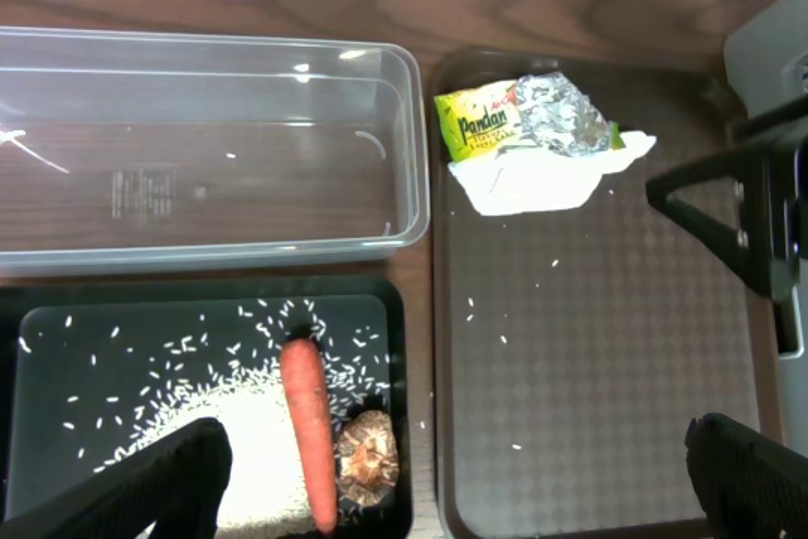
Q1. Along the line the hand is pointing, how far ahead of the fingertips does the carrot lie, in cm?
A1. 19.6

Q2. is the black tray at (29, 446) left of the jaws
Yes or no?
A2. Yes.

Q3. How far does the arm still need to advance before the fingertips are even with the black tray at (29, 446), in cm?
A3. 16.0

Q4. On which side, left or right, of the fingers is the carrot?
A4. left

